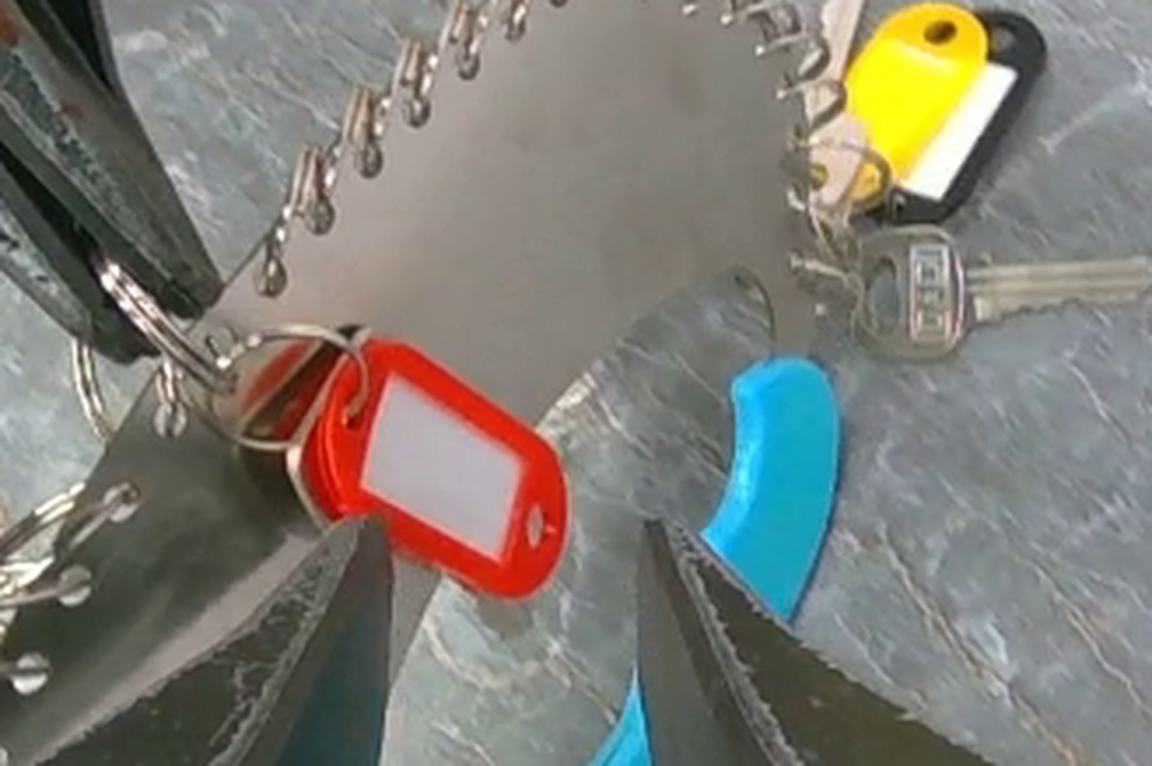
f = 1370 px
The real-world width of the red-tagged key located at (404,445) is close to 20 millimeters.
The camera is separated from the black-and-white-tagged key located at (926,299) by 243 millimeters.
From the lens, the red-tagged key located at (404,445) is about 154 millimeters away.
